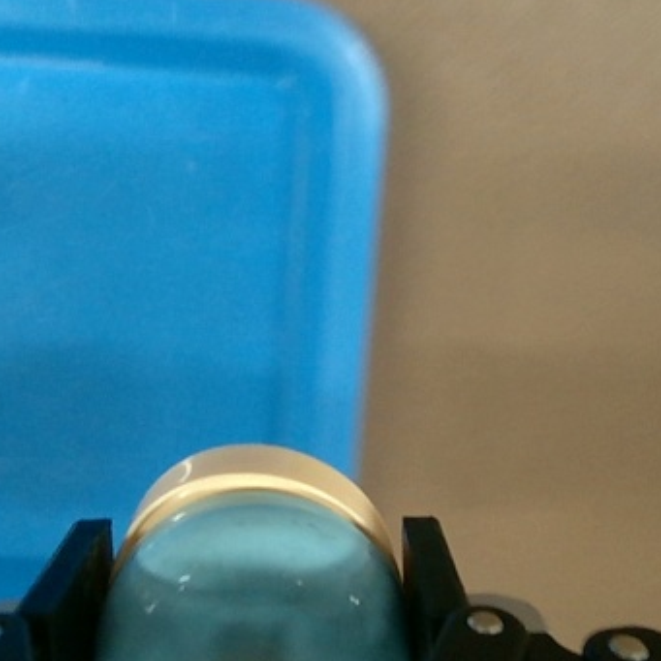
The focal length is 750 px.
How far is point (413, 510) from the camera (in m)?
0.303
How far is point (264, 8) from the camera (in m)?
0.222
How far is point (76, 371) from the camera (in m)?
0.278
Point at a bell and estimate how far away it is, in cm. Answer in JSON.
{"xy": [254, 615], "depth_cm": 12.5}
